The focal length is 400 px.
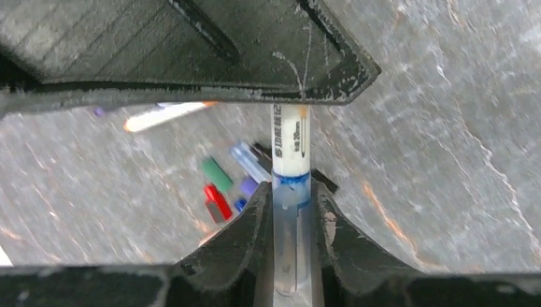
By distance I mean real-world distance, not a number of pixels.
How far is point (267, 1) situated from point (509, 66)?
18.9 centimetres

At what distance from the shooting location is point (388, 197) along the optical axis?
0.942 feet

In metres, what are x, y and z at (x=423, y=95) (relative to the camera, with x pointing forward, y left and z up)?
(0.247, -0.097, 0.036)

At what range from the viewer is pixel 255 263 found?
0.261 feet

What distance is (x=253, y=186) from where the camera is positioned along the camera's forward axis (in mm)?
329

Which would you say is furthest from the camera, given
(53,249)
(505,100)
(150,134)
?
(53,249)

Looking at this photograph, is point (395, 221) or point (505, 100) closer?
point (505, 100)

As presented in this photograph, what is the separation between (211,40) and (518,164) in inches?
8.82

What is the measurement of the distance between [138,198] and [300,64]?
34.6cm

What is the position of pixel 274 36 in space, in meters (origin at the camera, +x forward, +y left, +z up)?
(0.095, -0.001, 0.027)

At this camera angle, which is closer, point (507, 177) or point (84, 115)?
point (507, 177)

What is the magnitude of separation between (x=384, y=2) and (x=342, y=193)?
13.9 centimetres

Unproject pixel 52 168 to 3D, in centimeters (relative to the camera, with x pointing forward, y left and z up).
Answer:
(45.3, 23.5, -1.6)

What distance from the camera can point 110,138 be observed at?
0.391m

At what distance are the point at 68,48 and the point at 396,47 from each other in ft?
0.665

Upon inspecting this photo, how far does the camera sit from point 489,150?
0.242 m

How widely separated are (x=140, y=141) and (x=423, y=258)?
0.857 ft

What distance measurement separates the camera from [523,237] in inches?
10.03

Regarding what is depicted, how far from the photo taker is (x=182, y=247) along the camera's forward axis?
410mm

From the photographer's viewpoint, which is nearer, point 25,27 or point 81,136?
point 25,27

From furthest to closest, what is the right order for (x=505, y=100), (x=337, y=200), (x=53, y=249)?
(x=53, y=249) > (x=337, y=200) > (x=505, y=100)

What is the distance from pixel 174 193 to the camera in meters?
0.384

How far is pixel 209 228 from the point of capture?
15.05 inches
